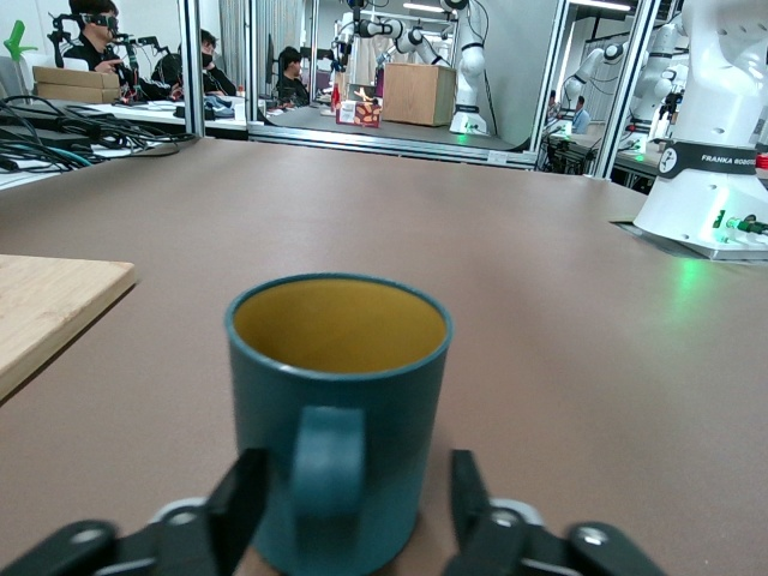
Q: Based on the wrist camera image, which vertical direction must the end effector shift to point directly at the cup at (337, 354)? Return JSON.
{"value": "up"}

What is the depth gap between the gripper fingertips and the cup, along the approach direction only, in metres? Return JSON.
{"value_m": 0.041}

